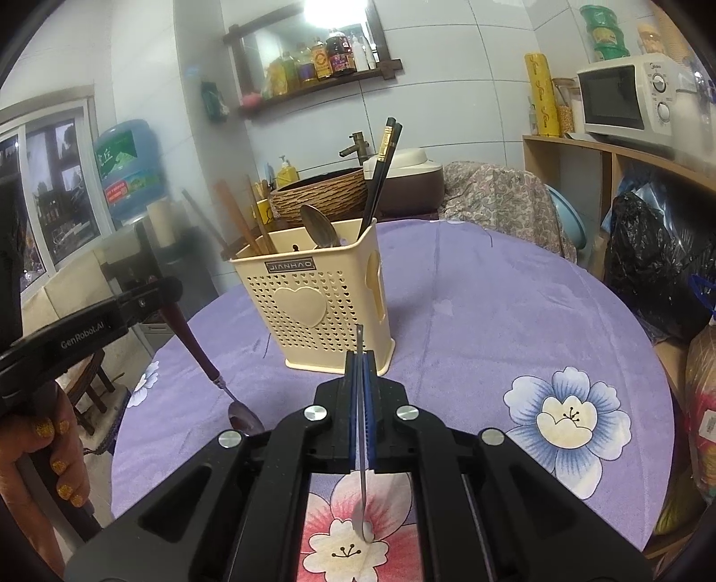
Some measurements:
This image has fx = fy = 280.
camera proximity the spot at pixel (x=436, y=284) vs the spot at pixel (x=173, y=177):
spot at pixel (x=436, y=284)
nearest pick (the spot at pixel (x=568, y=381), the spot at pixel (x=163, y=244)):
spot at pixel (x=568, y=381)
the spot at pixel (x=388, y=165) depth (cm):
22.4
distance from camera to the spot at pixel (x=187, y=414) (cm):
28.0
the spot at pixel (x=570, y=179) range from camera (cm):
88.8
